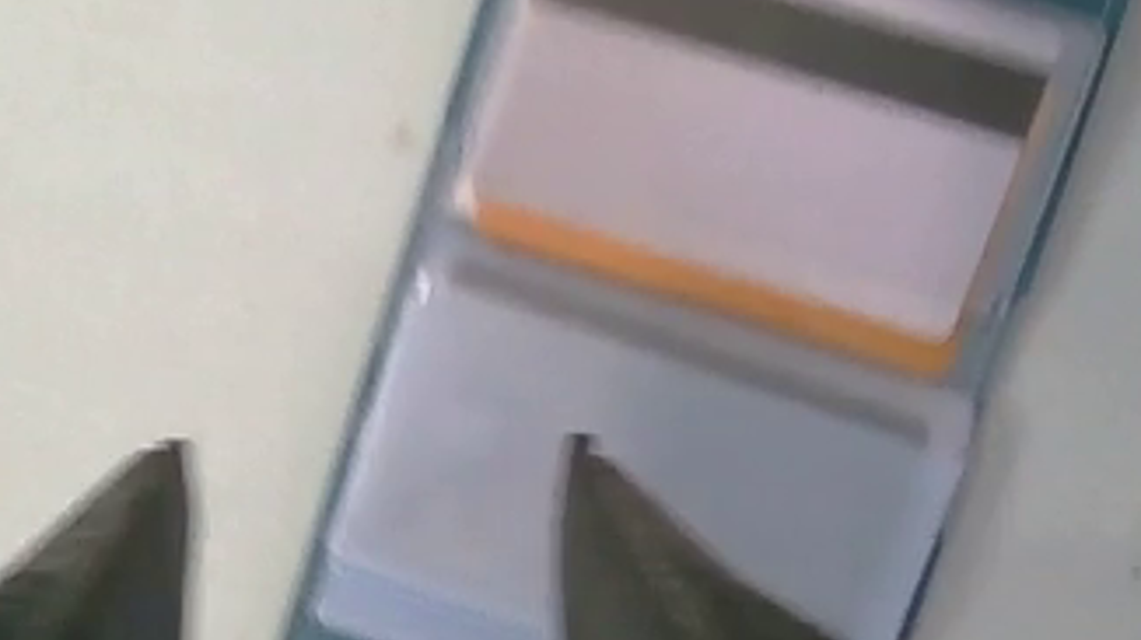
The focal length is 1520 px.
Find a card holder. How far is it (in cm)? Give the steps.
Pixel: (761, 120)
Endpoints: (405, 260), (968, 453)
Size in pixels = sqrt((968 - 405)^2 + (453 - 260)^2) = 595 px
True size: about 10.0 cm
Distance = focal length * true size / size in pixels = 1520 * 10.0 / 595 = 25.5 cm
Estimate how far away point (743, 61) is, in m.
0.251
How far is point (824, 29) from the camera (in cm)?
24.9
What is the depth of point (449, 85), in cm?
26.7
